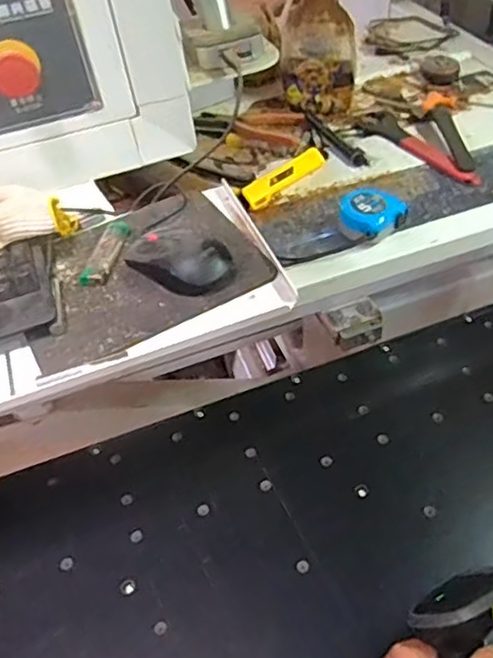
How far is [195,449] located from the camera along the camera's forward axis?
0.72 metres

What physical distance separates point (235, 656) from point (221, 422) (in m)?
0.26

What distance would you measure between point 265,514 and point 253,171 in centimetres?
46.3

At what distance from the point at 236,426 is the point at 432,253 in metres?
0.31

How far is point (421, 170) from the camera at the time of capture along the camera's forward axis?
33.54 inches

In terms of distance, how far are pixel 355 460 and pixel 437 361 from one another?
0.18m

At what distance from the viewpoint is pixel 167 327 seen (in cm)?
54.3

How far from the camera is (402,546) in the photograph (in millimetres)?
623

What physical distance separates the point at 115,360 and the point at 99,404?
2.186ft

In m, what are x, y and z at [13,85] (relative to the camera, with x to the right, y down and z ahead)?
(-0.207, -0.217, 0.566)

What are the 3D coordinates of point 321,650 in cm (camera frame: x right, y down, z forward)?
(6.7, 28.6, 56.5)

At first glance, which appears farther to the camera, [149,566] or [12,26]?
[149,566]

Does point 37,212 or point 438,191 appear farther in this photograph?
point 438,191

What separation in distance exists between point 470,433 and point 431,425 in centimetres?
4.4

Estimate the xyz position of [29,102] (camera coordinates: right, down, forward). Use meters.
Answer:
(-0.205, -0.214, 0.603)

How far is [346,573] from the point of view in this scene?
60.7 centimetres

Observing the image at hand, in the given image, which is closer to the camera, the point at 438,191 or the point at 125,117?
the point at 125,117

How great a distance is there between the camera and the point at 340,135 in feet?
3.07

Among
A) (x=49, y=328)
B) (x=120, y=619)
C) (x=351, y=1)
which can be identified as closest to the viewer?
(x=49, y=328)

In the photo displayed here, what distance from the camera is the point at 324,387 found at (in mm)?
773

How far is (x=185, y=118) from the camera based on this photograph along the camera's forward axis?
0.67m

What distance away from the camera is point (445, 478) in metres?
0.67

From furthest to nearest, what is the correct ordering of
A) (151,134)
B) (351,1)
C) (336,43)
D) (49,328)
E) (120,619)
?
(351,1), (336,43), (151,134), (120,619), (49,328)
